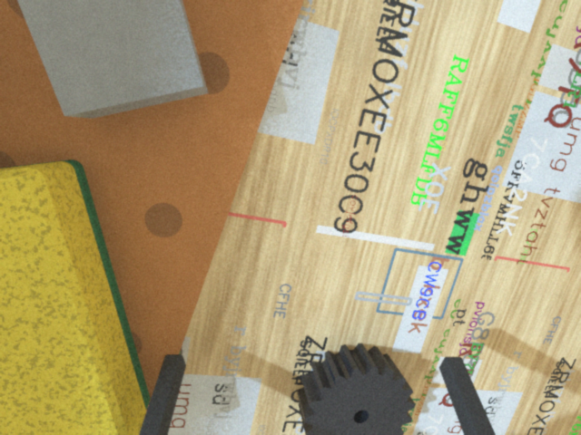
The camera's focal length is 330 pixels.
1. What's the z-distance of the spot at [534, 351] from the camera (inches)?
7 inches, roughly.
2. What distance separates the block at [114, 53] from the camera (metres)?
The block at [114, 53] sits about 0.09 metres away.
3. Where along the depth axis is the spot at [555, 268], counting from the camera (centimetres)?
17 centimetres from the camera.
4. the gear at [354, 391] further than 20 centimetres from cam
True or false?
false
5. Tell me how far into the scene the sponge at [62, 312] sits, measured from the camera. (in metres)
Its depth is about 0.10 metres.
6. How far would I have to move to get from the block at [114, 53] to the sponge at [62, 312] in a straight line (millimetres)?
About 77 millimetres, straight-line.
